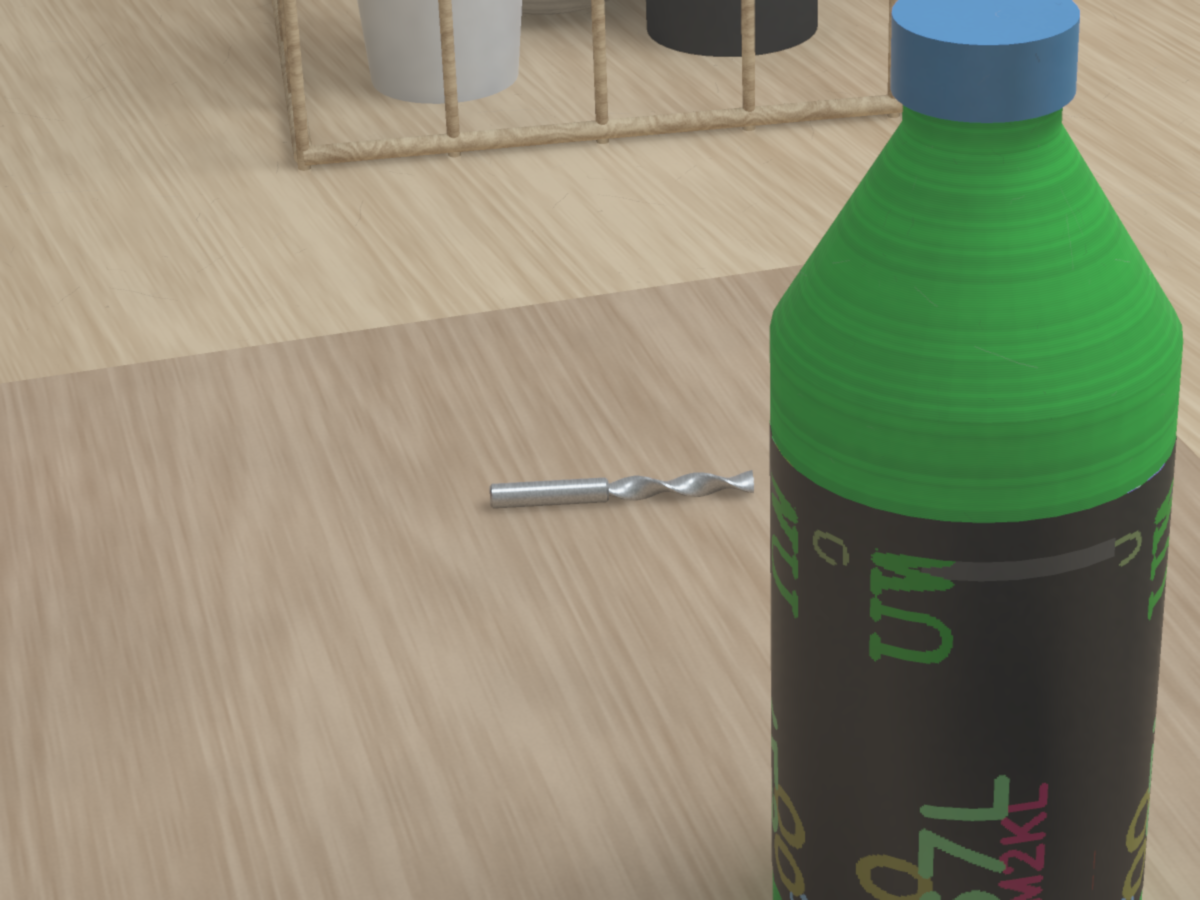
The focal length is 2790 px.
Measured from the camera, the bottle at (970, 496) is 450 millimetres away.
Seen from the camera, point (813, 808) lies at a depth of 498 millimetres.
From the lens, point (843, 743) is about 484 millimetres away.
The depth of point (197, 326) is 779 millimetres.
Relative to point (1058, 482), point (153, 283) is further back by 355 millimetres.
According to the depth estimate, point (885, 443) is 451 millimetres from the camera.
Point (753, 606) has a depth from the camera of 640 millimetres.
